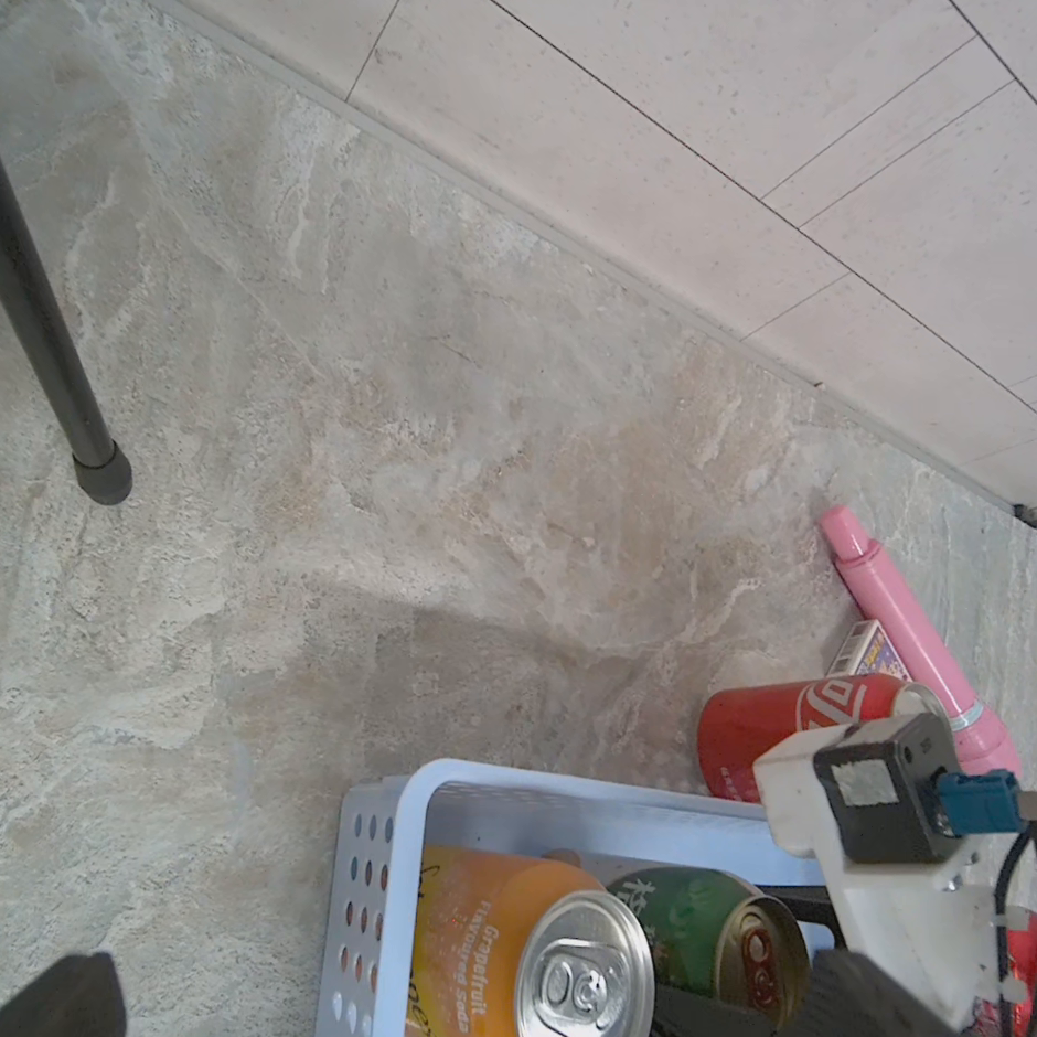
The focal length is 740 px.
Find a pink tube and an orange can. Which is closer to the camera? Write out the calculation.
Pink tube: pixel (875, 583), depth ≈ 50.8 cm
Orange can: pixel (530, 963), depth ≈ 20.7 cm
Comparison: 20.7 < 50.8
Closer: orange can
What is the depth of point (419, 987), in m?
0.229
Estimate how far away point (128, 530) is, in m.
0.281
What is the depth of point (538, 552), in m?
0.385
